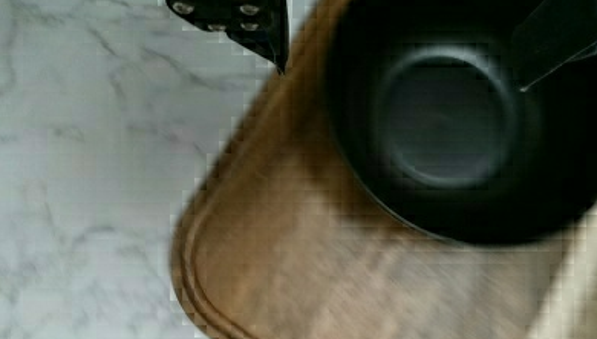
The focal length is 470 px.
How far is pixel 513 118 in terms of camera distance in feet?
1.02

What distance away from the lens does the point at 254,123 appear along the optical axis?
1.053ft

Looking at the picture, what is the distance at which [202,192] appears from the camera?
313 mm

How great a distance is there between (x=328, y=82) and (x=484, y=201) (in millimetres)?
128

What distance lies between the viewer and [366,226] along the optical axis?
307 millimetres

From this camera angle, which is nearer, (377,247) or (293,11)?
(377,247)

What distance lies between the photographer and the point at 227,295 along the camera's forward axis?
0.30 m

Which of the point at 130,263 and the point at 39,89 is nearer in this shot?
the point at 130,263

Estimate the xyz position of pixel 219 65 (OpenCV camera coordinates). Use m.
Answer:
(-0.057, -0.076, 0.343)

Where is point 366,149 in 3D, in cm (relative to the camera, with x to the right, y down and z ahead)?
(4.4, -1.3, 30.1)

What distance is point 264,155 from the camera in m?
0.32

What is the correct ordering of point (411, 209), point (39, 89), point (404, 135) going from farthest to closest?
point (39, 89) > point (404, 135) > point (411, 209)

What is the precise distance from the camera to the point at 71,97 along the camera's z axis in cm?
34.0

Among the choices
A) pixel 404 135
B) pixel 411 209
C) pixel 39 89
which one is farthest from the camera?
pixel 39 89

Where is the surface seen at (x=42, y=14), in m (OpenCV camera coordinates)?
(-0.189, -0.114, 0.351)

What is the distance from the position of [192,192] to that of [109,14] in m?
0.15

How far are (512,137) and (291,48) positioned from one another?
0.16 m

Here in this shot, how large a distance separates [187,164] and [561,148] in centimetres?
24.2

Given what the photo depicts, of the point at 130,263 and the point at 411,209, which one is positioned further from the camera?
the point at 130,263

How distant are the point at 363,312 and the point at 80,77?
0.838ft

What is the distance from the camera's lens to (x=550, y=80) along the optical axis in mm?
298

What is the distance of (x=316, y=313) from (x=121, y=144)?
176 millimetres

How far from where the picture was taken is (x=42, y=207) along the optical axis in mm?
325
